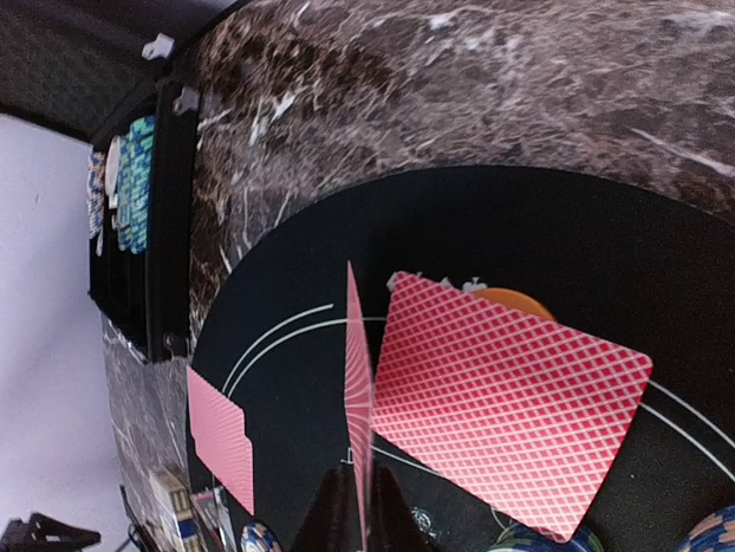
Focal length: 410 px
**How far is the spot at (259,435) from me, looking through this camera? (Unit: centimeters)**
The spot at (259,435) sits about 22cm away.

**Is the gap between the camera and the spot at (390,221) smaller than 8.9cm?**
no

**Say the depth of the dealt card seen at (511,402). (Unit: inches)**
4in or so.

